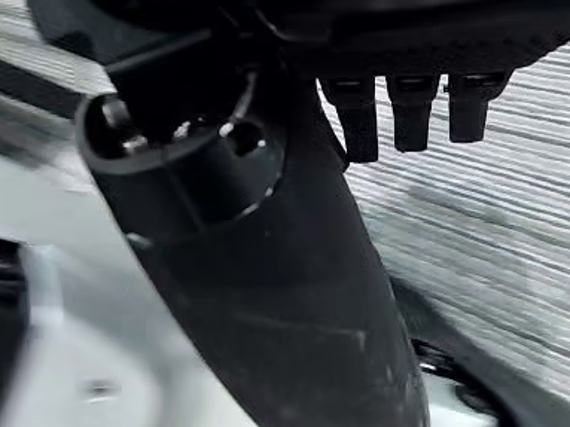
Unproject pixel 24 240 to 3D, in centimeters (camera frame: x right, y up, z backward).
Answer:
(-6.3, -0.6, -12.4)

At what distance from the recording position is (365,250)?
0.088 meters

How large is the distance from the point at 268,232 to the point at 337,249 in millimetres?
16

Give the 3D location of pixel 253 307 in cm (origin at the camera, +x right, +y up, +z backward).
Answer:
(-0.5, -1.6, -7.8)

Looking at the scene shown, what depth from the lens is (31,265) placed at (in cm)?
11.7

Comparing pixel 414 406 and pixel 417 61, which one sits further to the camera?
pixel 414 406

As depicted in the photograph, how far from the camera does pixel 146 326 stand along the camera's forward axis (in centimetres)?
12.8

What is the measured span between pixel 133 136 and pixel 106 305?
62mm

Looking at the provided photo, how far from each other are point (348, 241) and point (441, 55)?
3.7cm

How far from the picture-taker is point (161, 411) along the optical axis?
0.415 feet

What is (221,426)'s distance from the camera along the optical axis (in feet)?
0.474

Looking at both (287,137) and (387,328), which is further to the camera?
(387,328)

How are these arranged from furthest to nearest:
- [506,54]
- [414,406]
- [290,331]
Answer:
[414,406], [290,331], [506,54]

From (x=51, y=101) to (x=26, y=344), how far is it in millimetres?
401

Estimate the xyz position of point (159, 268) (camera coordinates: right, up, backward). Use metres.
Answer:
(-0.018, -0.008, -0.073)

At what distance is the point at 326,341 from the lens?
0.285 ft

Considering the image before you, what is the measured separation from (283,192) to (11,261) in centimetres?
7.9

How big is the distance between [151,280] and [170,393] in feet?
0.209

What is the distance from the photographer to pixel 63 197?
6.37 inches

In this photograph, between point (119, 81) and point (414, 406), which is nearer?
point (119, 81)

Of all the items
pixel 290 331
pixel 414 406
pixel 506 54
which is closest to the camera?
pixel 506 54

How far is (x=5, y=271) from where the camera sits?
114 millimetres

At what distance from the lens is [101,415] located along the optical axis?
0.383 feet
